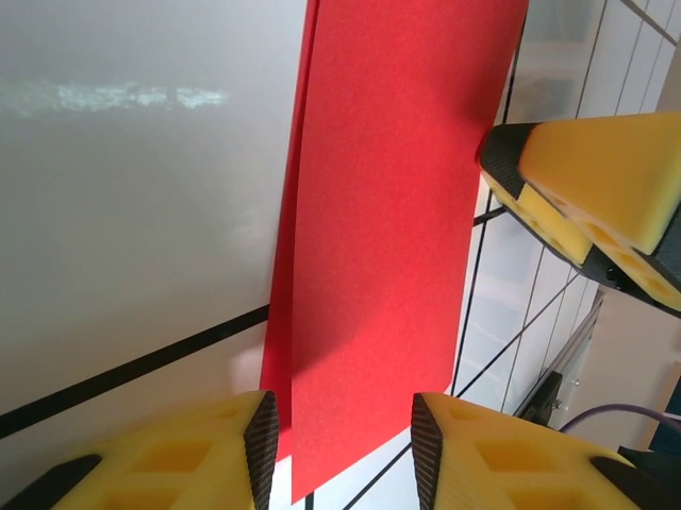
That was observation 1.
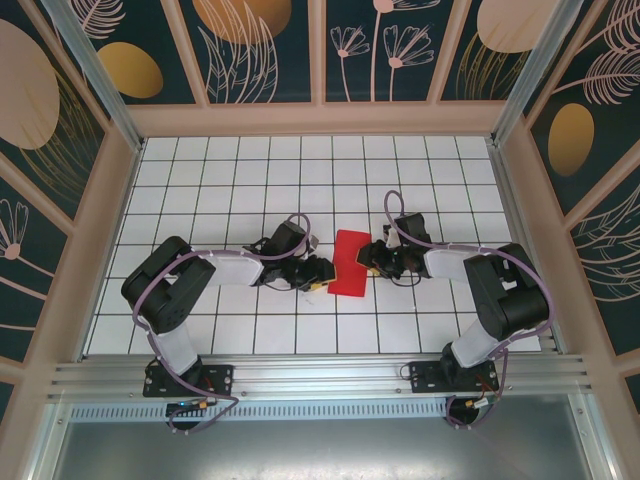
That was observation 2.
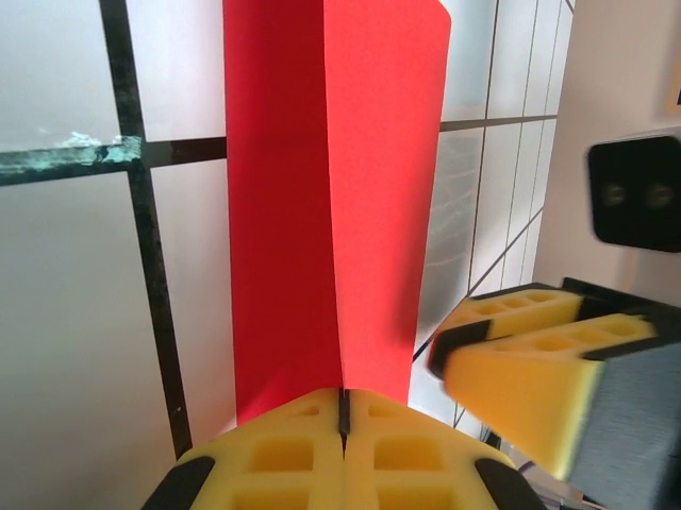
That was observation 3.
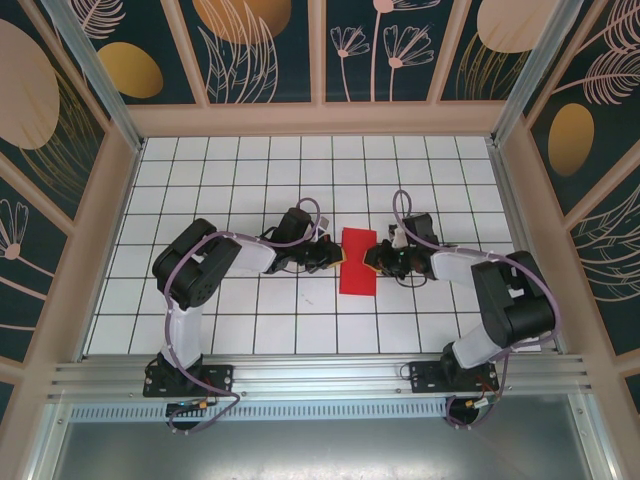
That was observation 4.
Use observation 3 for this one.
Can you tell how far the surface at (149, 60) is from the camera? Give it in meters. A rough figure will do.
0.06

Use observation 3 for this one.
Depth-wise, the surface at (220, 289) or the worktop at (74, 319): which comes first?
worktop at (74, 319)

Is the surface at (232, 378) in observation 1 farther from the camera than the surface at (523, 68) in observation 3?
no

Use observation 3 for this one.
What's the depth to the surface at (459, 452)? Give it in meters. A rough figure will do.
0.07

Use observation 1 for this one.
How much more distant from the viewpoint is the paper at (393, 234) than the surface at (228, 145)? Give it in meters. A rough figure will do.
0.05

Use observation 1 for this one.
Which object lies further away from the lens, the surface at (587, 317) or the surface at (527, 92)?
surface at (587, 317)

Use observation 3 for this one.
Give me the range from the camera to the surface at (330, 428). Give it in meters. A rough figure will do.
0.07

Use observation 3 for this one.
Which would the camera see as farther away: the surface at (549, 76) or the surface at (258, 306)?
surface at (549, 76)

